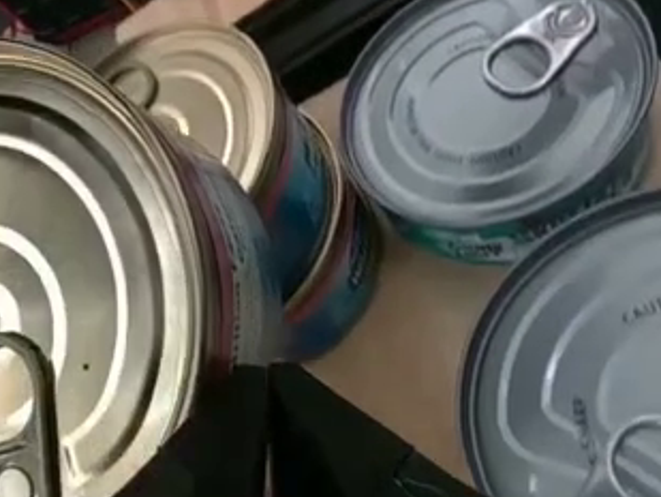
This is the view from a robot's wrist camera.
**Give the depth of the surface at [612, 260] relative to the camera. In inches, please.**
The surface at [612, 260] sits about 5.7in away.

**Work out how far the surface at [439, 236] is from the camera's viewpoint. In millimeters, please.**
210mm or so.

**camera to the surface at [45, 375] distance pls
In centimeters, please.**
Looks like 9.2cm.

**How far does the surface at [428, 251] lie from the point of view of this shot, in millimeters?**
Roughly 229mm.

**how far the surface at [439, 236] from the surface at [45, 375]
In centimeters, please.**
About 13.9cm, straight-line.

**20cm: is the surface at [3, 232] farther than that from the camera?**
no

